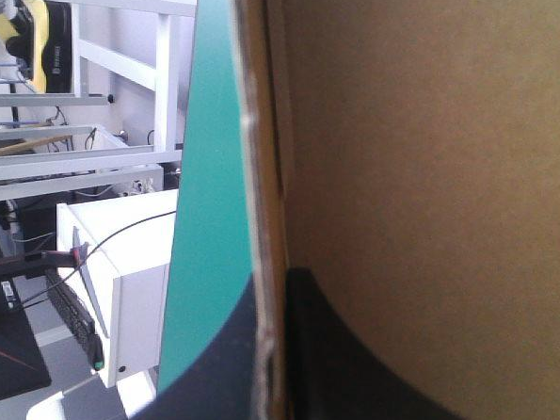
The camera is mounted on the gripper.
By my estimate, the point at column 73, row 256 is 5 ft from the camera.
By my estimate, the point at column 81, row 33 is 8 ft from the camera.
By my estimate, the point at column 130, row 247 is 4 ft from the camera.
By my estimate, the point at column 74, row 185 is 6 ft from the camera.
By my estimate, the point at column 93, row 323 is 5 ft from the camera.
From the point at column 74, row 185 to the point at column 93, row 323 it is 2 ft.
